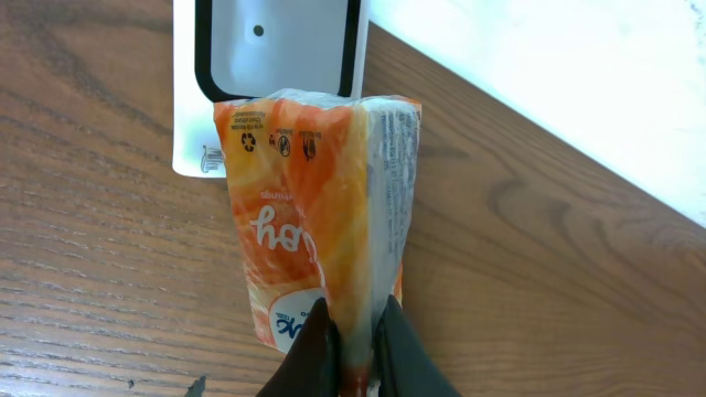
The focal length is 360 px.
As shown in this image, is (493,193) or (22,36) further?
(493,193)

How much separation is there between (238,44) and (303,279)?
0.107 m

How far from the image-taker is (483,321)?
0.302 meters

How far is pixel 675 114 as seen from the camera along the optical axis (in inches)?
11.26

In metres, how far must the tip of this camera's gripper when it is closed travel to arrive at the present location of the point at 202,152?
0.109

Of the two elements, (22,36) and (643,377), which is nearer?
(22,36)

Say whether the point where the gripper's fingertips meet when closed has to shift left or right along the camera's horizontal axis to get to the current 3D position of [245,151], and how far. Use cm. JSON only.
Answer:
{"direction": "left", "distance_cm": 2.7}

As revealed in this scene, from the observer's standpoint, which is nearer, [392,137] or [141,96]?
[392,137]

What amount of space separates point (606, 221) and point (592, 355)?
0.484 feet

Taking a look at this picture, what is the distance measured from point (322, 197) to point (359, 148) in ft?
0.043

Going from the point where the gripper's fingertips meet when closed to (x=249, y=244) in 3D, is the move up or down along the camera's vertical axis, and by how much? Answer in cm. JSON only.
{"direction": "up", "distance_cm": 2.1}

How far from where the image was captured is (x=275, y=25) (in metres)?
0.156

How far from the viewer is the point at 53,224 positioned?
0.174 metres

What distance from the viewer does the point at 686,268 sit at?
48.8cm

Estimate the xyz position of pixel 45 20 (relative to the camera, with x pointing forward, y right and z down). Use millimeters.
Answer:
(179, -154, -89)

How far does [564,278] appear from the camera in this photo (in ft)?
1.177

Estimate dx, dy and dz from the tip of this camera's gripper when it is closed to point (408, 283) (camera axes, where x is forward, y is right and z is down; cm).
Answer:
(17.5, 4.5, 3.1)

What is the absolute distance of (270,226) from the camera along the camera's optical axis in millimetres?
98

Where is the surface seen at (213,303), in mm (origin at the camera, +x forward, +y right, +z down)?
(206, -79, 62)

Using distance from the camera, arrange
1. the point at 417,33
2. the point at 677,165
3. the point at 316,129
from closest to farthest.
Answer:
1. the point at 316,129
2. the point at 417,33
3. the point at 677,165

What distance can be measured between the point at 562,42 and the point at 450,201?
5.36 inches

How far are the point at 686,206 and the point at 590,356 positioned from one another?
26.5cm

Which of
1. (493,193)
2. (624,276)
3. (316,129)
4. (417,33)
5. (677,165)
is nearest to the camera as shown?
(316,129)

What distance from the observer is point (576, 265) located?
37.1cm

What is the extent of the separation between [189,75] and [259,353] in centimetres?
16.1

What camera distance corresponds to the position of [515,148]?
0.340 meters

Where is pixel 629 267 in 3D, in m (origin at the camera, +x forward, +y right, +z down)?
(0.419, 0.330, 0.083)
